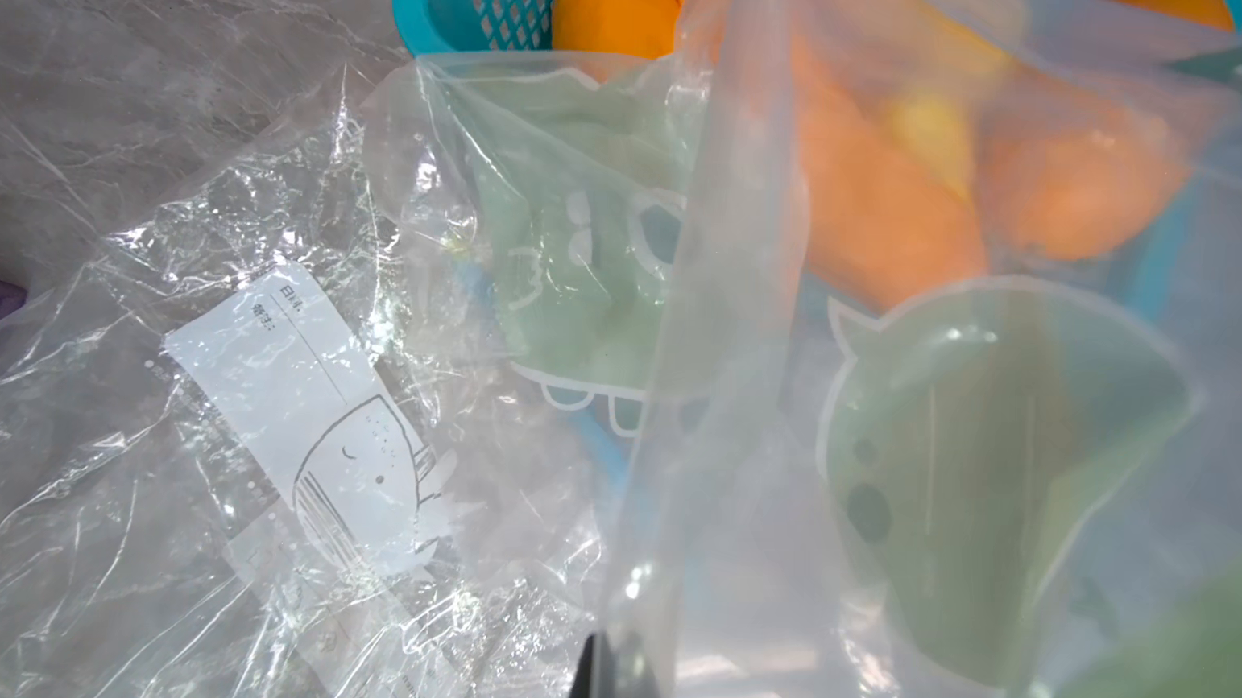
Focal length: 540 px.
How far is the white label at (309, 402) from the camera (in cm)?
27.2
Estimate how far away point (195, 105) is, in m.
0.294
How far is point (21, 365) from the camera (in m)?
0.269
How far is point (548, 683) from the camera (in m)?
0.291
